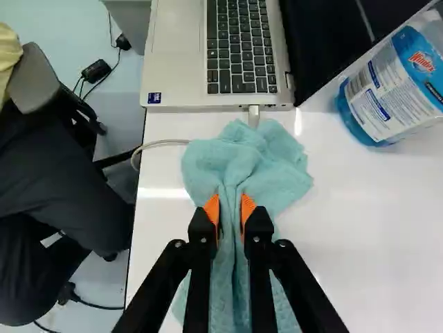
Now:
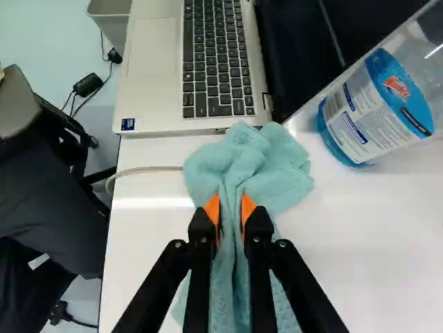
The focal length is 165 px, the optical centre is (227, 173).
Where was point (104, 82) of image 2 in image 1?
[112, 68]
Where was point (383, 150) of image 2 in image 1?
[405, 126]
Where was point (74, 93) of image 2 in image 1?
[82, 79]
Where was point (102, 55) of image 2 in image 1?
[110, 42]
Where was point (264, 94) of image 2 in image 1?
[286, 73]
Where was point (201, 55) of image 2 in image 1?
[224, 33]
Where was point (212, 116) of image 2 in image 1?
[235, 92]
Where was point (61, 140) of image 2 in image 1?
[74, 122]
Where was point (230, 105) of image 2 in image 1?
[253, 82]
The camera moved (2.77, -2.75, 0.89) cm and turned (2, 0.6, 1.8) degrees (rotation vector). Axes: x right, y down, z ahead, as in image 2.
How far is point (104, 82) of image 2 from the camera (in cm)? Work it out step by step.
Match in image 1: (112, 68)
Lens distortion: small
Without the rotation = (112, 68) rotated by (-2, -0.6, -1.8) degrees = (109, 79)
Shift in x = 109 - 104 = 5 px, too small to triangulate
Depth ≈ 118.0 cm
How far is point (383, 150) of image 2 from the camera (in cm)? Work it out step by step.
Match in image 1: (405, 126)
Lens distortion: too large to triangulate
Depth ≈ 17.3 cm
